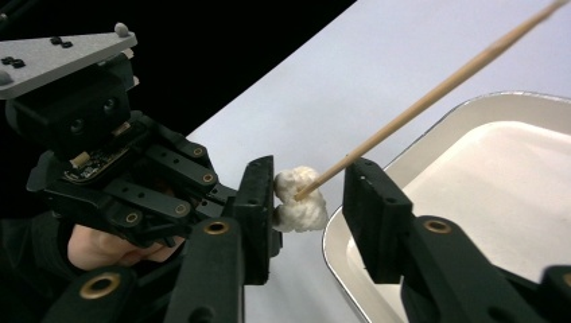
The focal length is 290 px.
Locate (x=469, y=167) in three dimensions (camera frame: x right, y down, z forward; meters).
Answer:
(0.109, 0.004, 0.172)

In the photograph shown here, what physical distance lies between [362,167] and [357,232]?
0.02 m

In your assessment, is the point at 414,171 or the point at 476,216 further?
the point at 414,171

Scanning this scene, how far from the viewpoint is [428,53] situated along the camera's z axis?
0.28 meters

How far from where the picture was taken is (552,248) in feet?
0.41

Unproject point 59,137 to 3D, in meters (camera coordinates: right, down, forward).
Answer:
(-0.110, -0.011, 0.142)

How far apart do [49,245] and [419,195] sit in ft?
0.83

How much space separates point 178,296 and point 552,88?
0.23 m

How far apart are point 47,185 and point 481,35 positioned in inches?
13.07

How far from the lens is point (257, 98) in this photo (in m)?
0.43

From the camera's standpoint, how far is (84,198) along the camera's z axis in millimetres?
138

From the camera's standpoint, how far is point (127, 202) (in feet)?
0.47

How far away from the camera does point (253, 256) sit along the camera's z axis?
0.07 meters

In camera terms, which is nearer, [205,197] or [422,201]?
[205,197]

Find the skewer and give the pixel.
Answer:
[431,94]

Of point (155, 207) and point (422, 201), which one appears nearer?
point (155, 207)

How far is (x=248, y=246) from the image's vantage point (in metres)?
0.07

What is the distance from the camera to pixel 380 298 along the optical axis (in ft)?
0.49
